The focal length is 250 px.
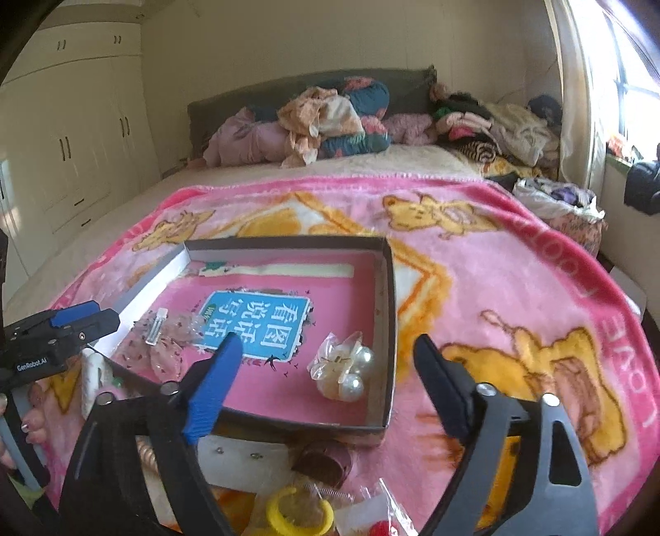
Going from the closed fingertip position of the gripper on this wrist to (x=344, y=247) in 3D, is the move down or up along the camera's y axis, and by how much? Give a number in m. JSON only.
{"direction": "up", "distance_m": 0.065}

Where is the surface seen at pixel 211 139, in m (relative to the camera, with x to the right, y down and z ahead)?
(-0.858, -0.965, 1.539)

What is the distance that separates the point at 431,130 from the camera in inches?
53.57

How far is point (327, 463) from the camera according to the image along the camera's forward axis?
10.2cm

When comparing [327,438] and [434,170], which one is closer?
[327,438]

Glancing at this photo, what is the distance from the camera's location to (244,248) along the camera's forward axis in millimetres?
335

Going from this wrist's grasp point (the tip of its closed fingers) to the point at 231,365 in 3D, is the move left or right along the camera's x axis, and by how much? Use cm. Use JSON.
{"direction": "left", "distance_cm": 4.3}

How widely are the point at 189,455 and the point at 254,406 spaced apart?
0.442 feet

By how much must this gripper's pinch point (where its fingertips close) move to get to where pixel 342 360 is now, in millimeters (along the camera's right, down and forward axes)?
(9, 23, 32)

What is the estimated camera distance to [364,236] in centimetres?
29.8

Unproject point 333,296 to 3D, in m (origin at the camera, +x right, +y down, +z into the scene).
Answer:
(0.006, 0.027, 0.267)

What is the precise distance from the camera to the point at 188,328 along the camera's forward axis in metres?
0.21

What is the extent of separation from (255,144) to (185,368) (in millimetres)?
1231

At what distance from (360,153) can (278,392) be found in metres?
1.11

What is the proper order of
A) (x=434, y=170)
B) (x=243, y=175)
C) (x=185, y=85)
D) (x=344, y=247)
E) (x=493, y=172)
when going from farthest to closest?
1. (x=185, y=85)
2. (x=493, y=172)
3. (x=243, y=175)
4. (x=434, y=170)
5. (x=344, y=247)

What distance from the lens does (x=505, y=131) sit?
1.07 meters

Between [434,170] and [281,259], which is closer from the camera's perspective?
[281,259]

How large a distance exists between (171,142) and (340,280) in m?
2.90

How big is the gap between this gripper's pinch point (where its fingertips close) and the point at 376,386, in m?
0.07

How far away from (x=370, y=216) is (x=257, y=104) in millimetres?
1892

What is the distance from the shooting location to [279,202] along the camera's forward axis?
0.54m

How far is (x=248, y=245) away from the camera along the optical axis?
1.093ft

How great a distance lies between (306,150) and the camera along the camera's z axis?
1018 mm

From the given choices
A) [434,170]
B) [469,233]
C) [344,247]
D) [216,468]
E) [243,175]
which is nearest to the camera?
[216,468]

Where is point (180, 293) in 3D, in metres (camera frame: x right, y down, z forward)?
(-0.196, 0.030, 0.294)

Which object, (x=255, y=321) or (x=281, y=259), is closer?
(x=255, y=321)

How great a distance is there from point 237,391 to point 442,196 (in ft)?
1.73
